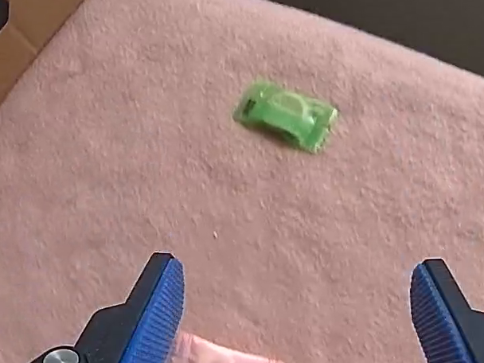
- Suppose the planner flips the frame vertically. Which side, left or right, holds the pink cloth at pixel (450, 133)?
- Right
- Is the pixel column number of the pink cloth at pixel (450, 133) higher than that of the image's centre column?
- Yes
